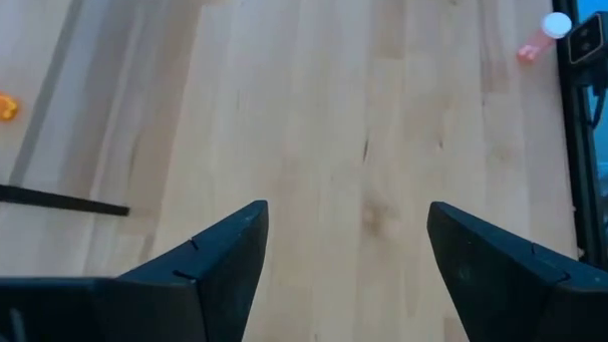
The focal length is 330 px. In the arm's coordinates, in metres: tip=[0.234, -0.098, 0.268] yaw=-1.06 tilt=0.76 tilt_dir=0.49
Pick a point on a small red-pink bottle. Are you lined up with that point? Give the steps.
Small red-pink bottle: pixel (556, 27)
Going straight down, the gripper lands at: (324, 279)
Offset right in the picture ≈ 0.252 m
Offset up in the picture ≈ 0.247 m
Picture right, in the arm's axes = (cos(yaw), sin(yaw)) = (cos(-1.06), sin(-1.06)) = (0.489, -0.872)
Picture up, in the arm's axes = (-sin(yaw), cos(yaw)) = (0.872, 0.489)
Move = offset right × picture right + offset up × picture up = 0.252 × (0.489, -0.872) + 0.247 × (0.872, 0.489) = (0.339, -0.099) m
Target = tip + move = (0.234, -0.098) + (0.339, -0.099) = (0.573, -0.197) m
Length of the move = √(0.339² + (-0.099)²) = 0.353 m
Lined up (within 0.02 m)? 0.353 ≥ 0.02, so no
